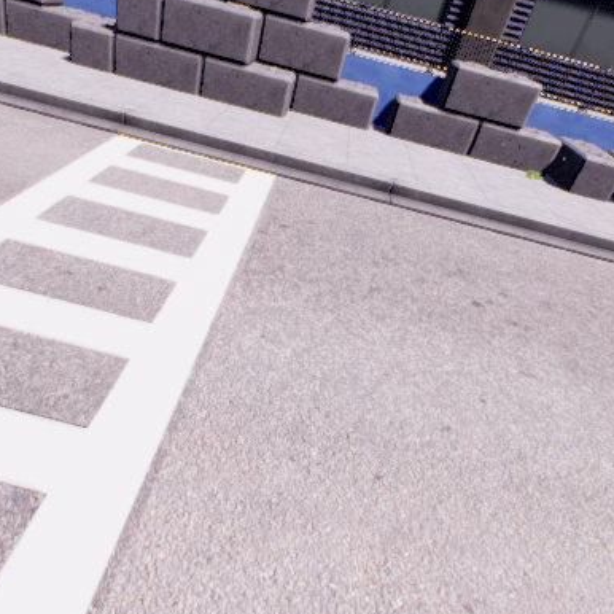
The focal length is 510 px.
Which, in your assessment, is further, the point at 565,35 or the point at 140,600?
the point at 565,35

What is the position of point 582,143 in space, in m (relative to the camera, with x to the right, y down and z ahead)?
(6.56, -3.86, 12.98)

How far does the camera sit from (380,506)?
3582 mm

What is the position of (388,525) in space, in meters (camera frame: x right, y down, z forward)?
(0.55, 1.51, 3.46)

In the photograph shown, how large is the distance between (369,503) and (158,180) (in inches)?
231

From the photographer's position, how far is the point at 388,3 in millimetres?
13850

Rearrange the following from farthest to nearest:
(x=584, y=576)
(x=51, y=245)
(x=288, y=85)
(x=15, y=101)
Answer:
(x=288, y=85)
(x=15, y=101)
(x=51, y=245)
(x=584, y=576)

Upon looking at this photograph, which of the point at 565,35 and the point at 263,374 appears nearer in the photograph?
the point at 263,374

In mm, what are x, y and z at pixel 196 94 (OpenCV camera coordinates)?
(-2543, -4768, 11616)

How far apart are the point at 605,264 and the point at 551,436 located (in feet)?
18.9

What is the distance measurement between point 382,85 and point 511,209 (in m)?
5.33

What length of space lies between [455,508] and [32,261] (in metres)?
4.52

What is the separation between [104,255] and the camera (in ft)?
17.9

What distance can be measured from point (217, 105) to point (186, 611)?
10659 millimetres

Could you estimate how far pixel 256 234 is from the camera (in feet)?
22.5

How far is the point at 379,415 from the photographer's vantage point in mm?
4401

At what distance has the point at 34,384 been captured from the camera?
3673mm

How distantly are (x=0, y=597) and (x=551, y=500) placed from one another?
3857mm

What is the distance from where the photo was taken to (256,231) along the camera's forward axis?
6.95 m

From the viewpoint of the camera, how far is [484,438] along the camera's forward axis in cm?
451

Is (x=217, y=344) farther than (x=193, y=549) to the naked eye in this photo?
Yes

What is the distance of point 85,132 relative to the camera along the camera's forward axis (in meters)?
8.60

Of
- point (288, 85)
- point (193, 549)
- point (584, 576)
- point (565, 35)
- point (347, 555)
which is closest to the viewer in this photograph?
point (193, 549)
